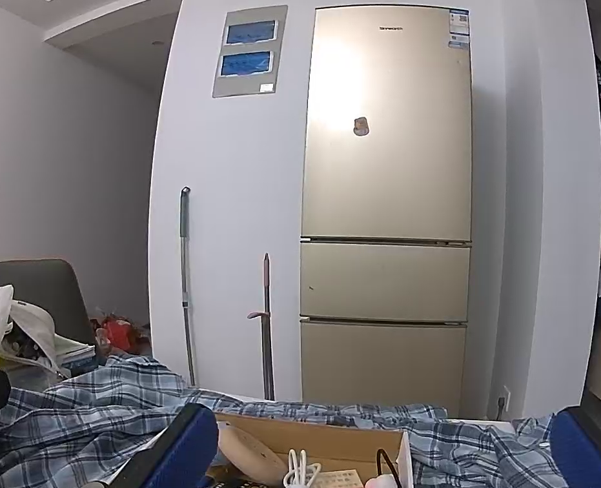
How far back from the lens is the surface at (172, 346)? Roughly is fine.
Answer: Roughly 6 ft
How far back from the lens is the surface at (484, 279)? Roughly is fine.
Answer: Roughly 5 ft
How far back from the lens is the surface at (545, 439)? Roughly is fine.
Answer: Roughly 1 ft
How far back from the lens is the surface at (166, 270)? Roughly is fine.
Answer: Roughly 6 ft
How far back from the lens is the surface at (120, 167)? Roughly is fine.
Answer: Roughly 11 ft
How far back from the lens is the surface at (179, 219)? Roughly is fine.
Answer: Roughly 6 ft
What's the camera depth reading for the surface at (476, 166)? Roughly is fine.
Answer: Roughly 5 ft
How far is the surface at (476, 166) located from the surface at (179, 219)? Roughly is fine.
Answer: Roughly 5 ft
